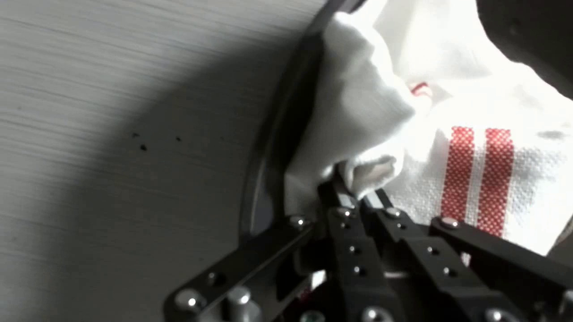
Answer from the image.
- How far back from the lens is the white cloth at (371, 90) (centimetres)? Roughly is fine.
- Around 15 centimetres
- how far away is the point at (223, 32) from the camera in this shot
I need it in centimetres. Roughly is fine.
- Around 17 centimetres
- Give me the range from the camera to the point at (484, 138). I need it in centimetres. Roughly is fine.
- Around 16 centimetres
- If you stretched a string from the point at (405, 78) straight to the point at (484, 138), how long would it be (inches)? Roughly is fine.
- Around 2 inches
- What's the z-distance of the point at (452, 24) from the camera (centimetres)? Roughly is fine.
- Around 16 centimetres
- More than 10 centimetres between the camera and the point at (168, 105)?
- Yep
